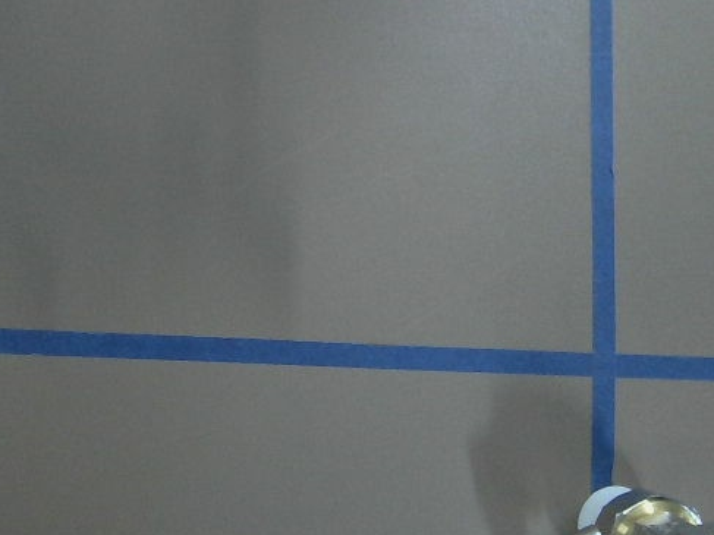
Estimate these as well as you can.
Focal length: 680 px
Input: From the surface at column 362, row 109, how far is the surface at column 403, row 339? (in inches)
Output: ~4 in
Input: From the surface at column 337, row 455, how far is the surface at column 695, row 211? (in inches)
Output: ~7 in
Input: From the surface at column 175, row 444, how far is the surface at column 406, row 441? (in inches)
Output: ~4 in
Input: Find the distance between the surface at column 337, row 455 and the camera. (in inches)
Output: ~11 in
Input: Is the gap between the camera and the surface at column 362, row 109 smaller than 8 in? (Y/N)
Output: N
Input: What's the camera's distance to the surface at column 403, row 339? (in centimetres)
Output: ~29 cm
